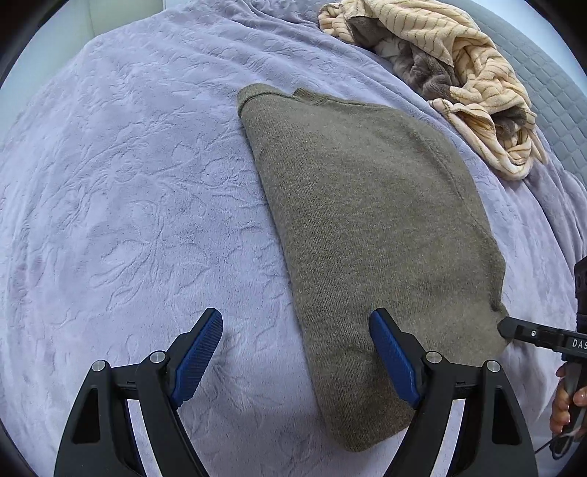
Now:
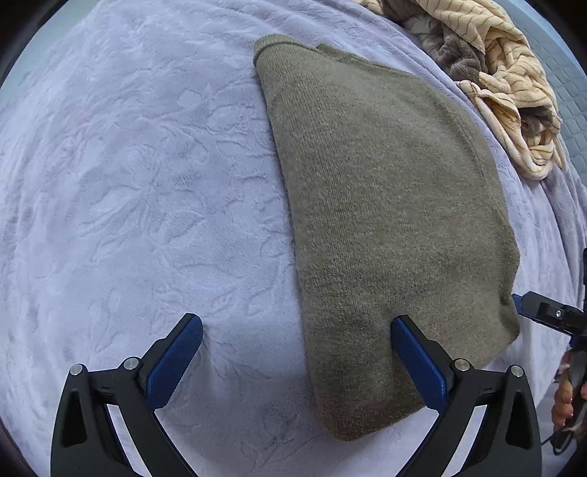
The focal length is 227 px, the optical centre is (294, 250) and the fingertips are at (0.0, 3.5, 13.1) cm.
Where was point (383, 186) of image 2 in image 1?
[363, 229]
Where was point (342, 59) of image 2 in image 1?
[319, 102]
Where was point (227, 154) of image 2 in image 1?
[223, 207]
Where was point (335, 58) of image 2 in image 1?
[313, 102]
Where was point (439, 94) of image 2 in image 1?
[412, 122]
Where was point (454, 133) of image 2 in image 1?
[428, 160]
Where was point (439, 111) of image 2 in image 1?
[413, 141]
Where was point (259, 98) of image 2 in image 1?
[247, 150]
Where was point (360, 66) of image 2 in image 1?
[336, 107]
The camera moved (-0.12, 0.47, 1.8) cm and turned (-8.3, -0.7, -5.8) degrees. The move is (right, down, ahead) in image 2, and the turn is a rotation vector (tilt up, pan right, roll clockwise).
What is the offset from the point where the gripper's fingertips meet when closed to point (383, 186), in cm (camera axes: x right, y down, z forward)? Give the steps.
In image 1: (363, 229)
Lens distortion: too large to triangulate
Depth by eye ≈ 10.8 cm
Right of the camera ≈ 4.6 cm
Down from the camera ≈ -3.3 cm
From the fingertips = (right, down, depth) - fingertips = (4.6, -3.3, 10.8) - (0.0, 3.5, 13.1) = (4.6, -6.8, -2.3) cm
Between the fingers? no
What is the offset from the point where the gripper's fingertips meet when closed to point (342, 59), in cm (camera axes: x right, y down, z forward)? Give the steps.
In image 1: (319, 102)
Lens distortion: too large to triangulate
Depth by eye ≈ 14.5 cm
Right of the camera ≈ 4.3 cm
Down from the camera ≈ -17.0 cm
From the fingertips = (right, down, depth) - fingertips = (4.3, -17.0, 14.5) - (0.0, 3.5, 13.1) = (4.3, -20.5, 1.4) cm
Between the fingers? no
